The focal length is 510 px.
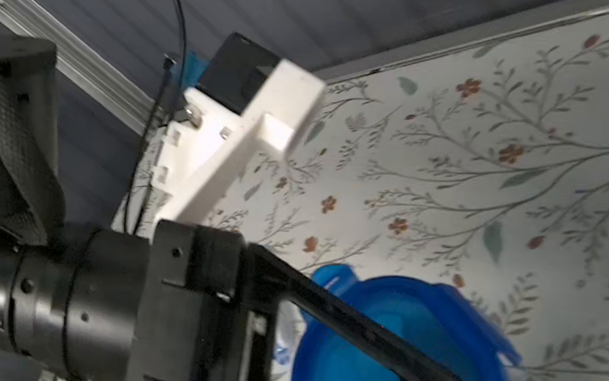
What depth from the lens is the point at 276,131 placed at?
0.645 feet

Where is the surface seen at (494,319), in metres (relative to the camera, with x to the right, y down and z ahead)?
(0.108, 0.073, 0.394)

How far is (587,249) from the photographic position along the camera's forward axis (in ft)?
1.273

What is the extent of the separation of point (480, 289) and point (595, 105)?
14.1 cm

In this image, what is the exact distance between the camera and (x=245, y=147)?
0.197 m

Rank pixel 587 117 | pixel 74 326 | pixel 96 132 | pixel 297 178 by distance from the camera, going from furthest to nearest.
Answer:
pixel 96 132 → pixel 297 178 → pixel 587 117 → pixel 74 326

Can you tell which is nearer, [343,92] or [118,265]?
[118,265]

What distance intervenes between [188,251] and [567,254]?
0.945 feet

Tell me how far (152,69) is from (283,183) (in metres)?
0.338

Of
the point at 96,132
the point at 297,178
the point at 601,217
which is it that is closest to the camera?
the point at 601,217

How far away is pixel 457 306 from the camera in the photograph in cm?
24.7

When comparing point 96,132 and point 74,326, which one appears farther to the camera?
point 96,132

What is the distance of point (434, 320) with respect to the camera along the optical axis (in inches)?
9.69

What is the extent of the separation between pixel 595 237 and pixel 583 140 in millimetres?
68

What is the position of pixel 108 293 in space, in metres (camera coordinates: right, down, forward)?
(-0.067, 0.035, 0.172)

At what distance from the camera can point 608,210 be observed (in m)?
0.393

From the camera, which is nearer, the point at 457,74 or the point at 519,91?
the point at 519,91

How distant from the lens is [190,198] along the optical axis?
0.647 feet

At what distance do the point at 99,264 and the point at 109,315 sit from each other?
0.71 inches

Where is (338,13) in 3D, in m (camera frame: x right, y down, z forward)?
(0.033, -0.180, 0.583)

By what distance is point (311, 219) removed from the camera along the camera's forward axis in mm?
528

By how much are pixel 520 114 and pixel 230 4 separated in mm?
317

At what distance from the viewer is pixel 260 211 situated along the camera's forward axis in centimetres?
57.4
